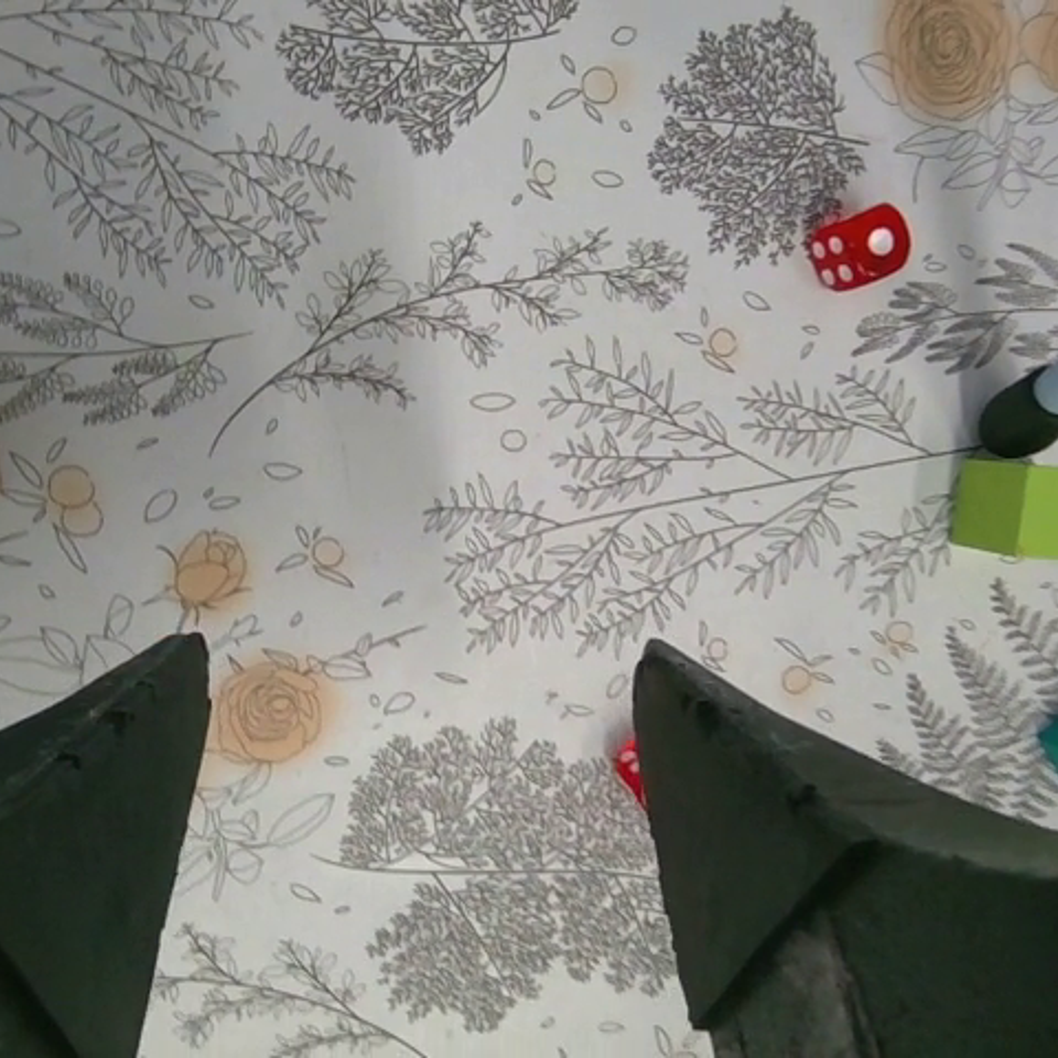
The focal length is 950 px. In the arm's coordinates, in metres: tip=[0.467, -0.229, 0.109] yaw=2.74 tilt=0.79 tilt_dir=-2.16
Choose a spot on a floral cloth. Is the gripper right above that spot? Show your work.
Floral cloth: pixel (452, 417)
Where the gripper would land: (350, 576)
Error right in the image ~ 0.026 m
Error up in the image ~ 0.040 m
Image right, in the arm's axes = (cos(yaw), sin(yaw)) = (cos(2.74), sin(2.74)) = (-0.920, 0.391)
Image up, in the arm's axes = (-sin(yaw), cos(yaw)) = (-0.391, -0.920)
Move = error right * image right + error up * image up = 0.026 * (-0.920, 0.391) + 0.040 * (-0.391, -0.920) = (-0.040, -0.027) m
New position = tip + move = (0.467, -0.229) + (-0.040, -0.027) = (0.427, -0.256) m
Distance to move = sqrt((-0.040)**2 + (-0.027)**2) = 0.048 m
Lined up (within 0.02 m)? 0.048 >= 0.02, so no
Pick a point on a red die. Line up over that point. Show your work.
Red die: pixel (860, 243)
Where the gripper would land: (350, 576)
Error right in the image ~ 0.126 m
Error up in the image ~ 0.084 m
Image right, in the arm's axes = (cos(yaw), sin(yaw)) = (cos(2.74), sin(2.74)) = (-0.920, 0.391)
Image up, in the arm's axes = (-sin(yaw), cos(yaw)) = (-0.391, -0.920)
Move = error right * image right + error up * image up = 0.126 * (-0.920, 0.391) + 0.084 * (-0.391, -0.920) = (-0.149, -0.028) m
New position = tip + move = (0.467, -0.229) + (-0.149, -0.028) = (0.318, -0.257) m
Distance to move = sqrt((-0.149)**2 + (-0.028)**2) = 0.152 m
Lined up to begin with (within 0.02 m)? 0.152 >= 0.02, so no
